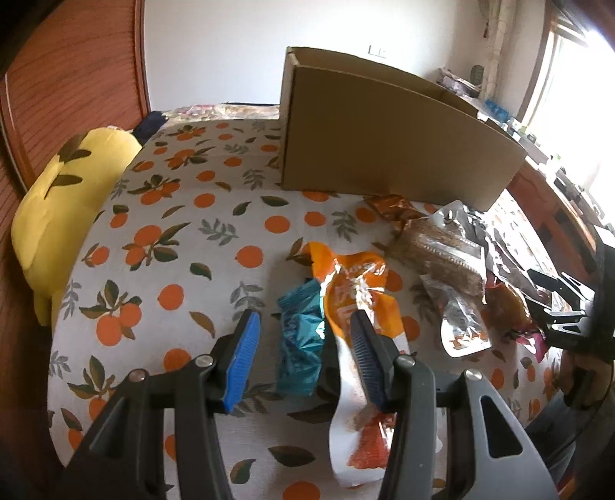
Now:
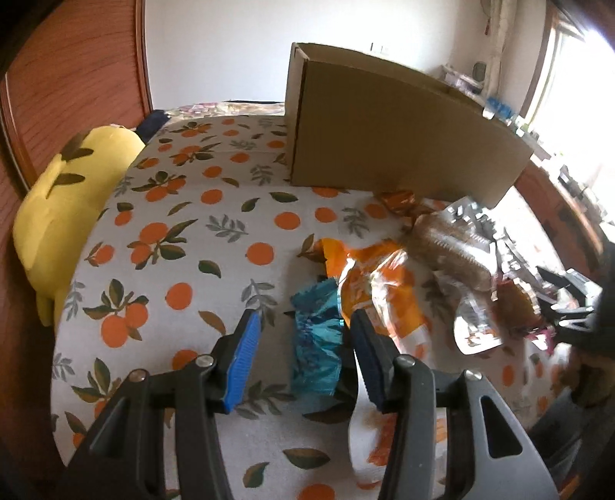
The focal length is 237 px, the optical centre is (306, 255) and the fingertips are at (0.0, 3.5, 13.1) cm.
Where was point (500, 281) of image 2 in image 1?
[491, 284]
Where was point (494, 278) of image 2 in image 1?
[484, 282]
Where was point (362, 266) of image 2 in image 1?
[348, 271]
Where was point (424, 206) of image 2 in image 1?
[414, 210]
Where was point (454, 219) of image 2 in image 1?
[444, 223]
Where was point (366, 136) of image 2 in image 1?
[355, 141]
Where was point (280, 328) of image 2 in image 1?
[267, 329]
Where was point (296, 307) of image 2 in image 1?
[282, 309]
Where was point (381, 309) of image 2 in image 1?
[368, 312]
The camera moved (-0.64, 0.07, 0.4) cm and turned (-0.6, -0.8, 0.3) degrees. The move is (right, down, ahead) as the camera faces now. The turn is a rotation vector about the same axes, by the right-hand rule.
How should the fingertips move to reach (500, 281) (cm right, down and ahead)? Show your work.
Match in image 1: (491, 284)
Lens distortion: too large to triangulate
Estimated depth ≈ 16.2 cm
Right of the camera ≈ 17.9 cm
Down from the camera ≈ 2.4 cm
Offset = (right, down, depth) - fingertips = (17.9, 2.4, 16.2) - (0.0, 3.5, 13.1) = (17.9, -1.1, 3.1) cm
If I closed now, would that point be between the fingertips? no
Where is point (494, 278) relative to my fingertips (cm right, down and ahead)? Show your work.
Match in image 1: (484, 282)
Lens distortion: too large to triangulate
Estimated depth ≈ 15.1 cm
Right of the camera ≈ 15.7 cm
Down from the camera ≈ 2.0 cm
Offset = (right, down, depth) - fingertips = (15.7, 2.0, 15.1) - (0.0, 3.5, 13.1) = (15.7, -1.5, 2.0) cm
If I closed now, would that point be between the fingertips? no
